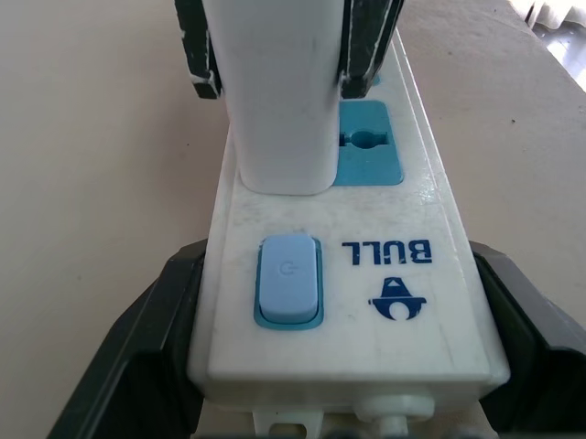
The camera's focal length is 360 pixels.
How much distance lies between point x=218, y=313 and the power strip at x=430, y=211, point to point, in centimeters?
Approximately 5.2 cm.
Estimate how far from the lens the power strip at x=430, y=211 is. Answer in centimeters.
It's 8.4 cm away.
Distance from camera to point x=218, y=313: does it exceed 3.1 cm?
yep
How far away from the viewer does point x=444, y=328 sit, in centimeters?
6.7 cm.
how far between point x=430, y=62 and point x=533, y=93
Answer in centimeters.
About 5.0 cm.
Which is closer to the camera if you compare point x=430, y=62 and point x=525, y=152?
Pretty sure it's point x=525, y=152.
does point x=533, y=93 sit closer to the lens than point x=473, y=249 does
nope
